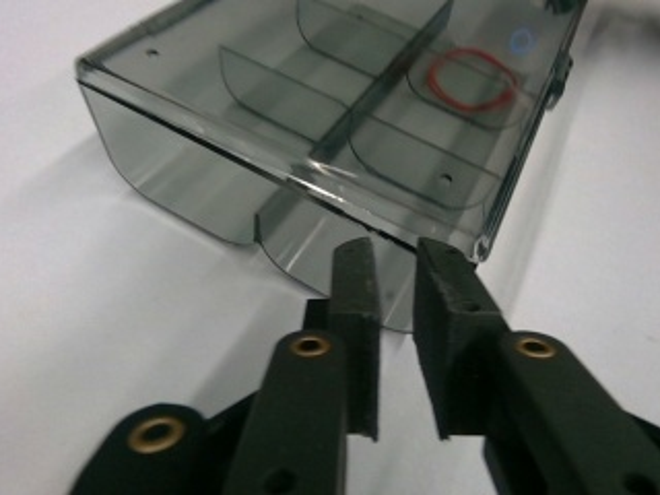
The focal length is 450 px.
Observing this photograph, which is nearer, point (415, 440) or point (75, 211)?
point (415, 440)

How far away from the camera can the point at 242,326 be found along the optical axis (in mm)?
144

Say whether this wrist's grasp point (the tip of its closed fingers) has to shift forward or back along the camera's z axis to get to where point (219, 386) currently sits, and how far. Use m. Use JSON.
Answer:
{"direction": "forward", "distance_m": 0.021}

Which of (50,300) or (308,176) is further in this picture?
(50,300)

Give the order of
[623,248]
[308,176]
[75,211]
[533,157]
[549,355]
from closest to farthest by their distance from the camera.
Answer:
[549,355] → [308,176] → [75,211] → [623,248] → [533,157]

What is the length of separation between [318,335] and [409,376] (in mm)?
79

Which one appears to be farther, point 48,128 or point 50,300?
point 48,128

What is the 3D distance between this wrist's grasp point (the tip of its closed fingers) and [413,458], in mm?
57

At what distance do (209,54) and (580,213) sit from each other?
170mm

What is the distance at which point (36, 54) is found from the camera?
0.21 metres

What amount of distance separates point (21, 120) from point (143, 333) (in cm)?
10.8

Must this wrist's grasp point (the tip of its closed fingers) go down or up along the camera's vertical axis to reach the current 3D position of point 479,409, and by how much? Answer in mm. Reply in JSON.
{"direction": "down", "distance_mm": 20}

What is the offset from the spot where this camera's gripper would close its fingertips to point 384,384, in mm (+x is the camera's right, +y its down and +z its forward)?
(1, 35, 26)

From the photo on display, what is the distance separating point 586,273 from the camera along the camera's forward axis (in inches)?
6.84

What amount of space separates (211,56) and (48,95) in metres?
0.07

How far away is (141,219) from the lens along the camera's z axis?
163mm

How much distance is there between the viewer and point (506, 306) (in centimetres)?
16.1

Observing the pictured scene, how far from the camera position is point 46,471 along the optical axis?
0.12m

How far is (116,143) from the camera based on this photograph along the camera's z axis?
0.473ft

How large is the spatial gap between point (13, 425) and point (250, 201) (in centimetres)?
8.6

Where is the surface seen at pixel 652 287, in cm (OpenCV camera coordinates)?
(13.1, 1.6, 17.4)

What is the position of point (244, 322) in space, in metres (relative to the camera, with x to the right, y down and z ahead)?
(-0.027, 0.024, 0.145)

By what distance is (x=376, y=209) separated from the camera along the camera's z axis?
10.5 cm

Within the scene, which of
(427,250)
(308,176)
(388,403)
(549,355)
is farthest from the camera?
(388,403)

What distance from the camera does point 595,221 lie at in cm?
19.0

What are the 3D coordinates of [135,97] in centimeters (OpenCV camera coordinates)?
(-5.4, -4.1, 12.6)

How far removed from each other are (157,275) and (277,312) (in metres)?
0.04
